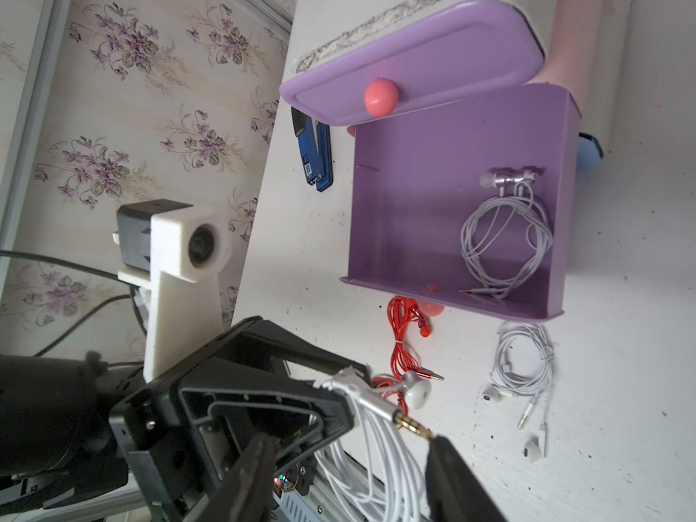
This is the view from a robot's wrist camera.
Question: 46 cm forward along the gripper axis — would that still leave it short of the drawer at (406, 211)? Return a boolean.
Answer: false

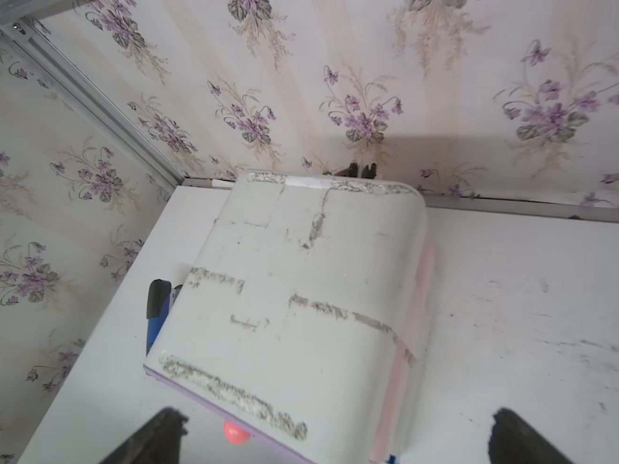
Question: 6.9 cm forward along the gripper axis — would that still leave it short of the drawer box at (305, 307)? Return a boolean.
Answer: true

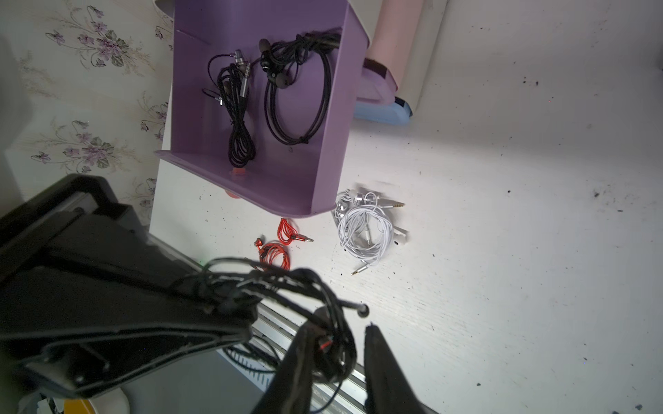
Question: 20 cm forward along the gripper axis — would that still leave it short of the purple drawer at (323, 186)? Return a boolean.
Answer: false

